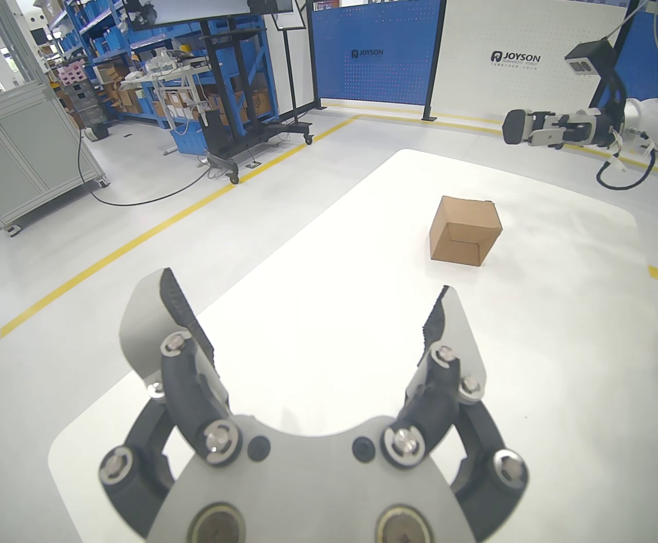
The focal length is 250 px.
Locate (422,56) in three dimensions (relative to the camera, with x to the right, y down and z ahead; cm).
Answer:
(108.7, -221.1, 234.4)

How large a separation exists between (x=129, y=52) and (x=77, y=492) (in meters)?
4.490

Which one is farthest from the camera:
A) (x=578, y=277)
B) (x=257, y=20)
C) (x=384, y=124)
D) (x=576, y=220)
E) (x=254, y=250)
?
(x=384, y=124)

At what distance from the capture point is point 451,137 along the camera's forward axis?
2346mm

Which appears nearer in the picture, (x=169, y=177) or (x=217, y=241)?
(x=217, y=241)

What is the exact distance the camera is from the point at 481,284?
0.387 meters

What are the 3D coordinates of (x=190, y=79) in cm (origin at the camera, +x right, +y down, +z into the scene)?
(-104.4, -164.9, 197.0)

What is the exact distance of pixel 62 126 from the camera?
6.298ft

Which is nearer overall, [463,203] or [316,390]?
[316,390]

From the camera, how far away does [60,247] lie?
1671mm

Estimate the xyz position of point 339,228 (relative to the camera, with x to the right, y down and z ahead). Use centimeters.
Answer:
(5.0, -9.6, 50.1)

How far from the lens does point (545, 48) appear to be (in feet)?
5.767

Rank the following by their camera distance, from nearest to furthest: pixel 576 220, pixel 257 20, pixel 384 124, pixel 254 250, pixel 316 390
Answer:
1. pixel 316 390
2. pixel 576 220
3. pixel 254 250
4. pixel 257 20
5. pixel 384 124

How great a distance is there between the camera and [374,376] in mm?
295

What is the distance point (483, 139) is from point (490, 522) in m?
3.034

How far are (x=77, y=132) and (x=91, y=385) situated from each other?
2376 mm

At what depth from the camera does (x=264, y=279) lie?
1.352 ft

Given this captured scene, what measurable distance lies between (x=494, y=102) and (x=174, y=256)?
312.1 cm

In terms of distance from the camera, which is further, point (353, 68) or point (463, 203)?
point (353, 68)

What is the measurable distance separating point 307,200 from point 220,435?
1767mm

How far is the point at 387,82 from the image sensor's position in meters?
2.693

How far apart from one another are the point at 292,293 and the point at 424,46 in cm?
316.6

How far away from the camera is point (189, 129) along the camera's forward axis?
243.5 centimetres
